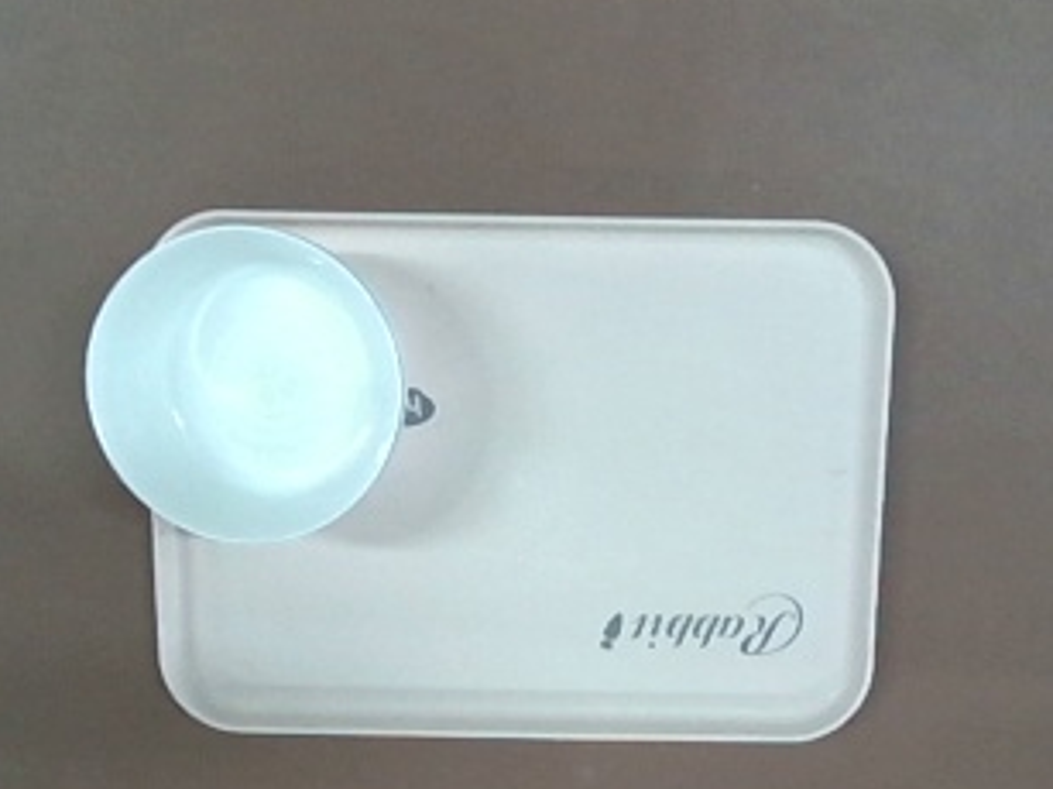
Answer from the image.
Question: I'm about to grab the white bowl @ (241,355). How wide is it? In centimetres, please. Answer in JSON.
Answer: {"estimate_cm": 11.9}

